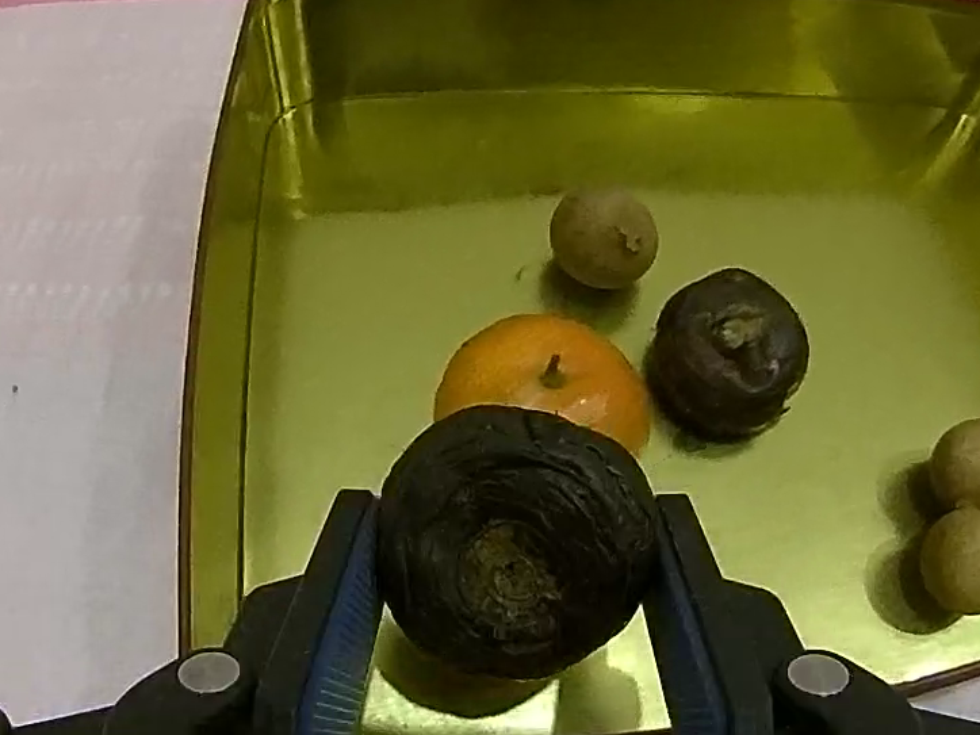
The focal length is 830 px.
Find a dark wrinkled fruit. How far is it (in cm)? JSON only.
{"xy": [516, 520], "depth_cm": 10.5}
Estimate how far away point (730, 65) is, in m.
0.235
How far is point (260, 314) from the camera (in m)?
0.194
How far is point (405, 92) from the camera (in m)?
0.232
